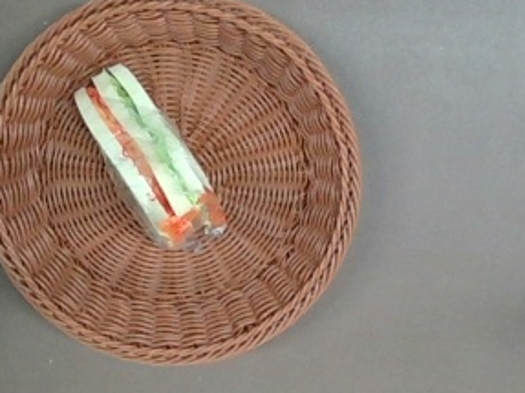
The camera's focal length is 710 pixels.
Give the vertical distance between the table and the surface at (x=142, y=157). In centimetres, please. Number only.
10
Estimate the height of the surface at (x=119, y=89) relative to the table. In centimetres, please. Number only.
5
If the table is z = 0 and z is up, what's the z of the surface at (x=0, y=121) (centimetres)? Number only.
5
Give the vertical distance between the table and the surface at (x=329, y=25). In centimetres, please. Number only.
0
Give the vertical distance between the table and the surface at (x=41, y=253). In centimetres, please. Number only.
3
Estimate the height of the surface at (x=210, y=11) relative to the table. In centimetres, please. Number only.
5
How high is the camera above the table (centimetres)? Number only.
60
